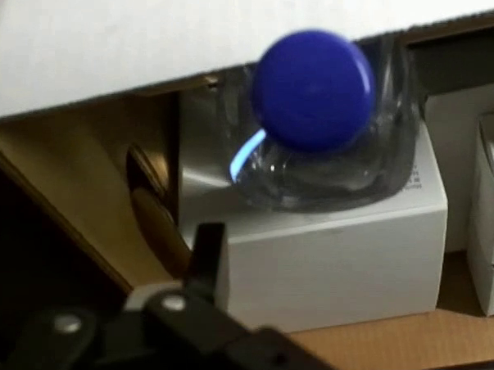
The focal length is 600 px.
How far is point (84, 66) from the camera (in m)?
0.178
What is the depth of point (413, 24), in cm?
15.9
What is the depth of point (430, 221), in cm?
32.1
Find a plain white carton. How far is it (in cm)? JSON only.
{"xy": [330, 268], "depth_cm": 35.6}
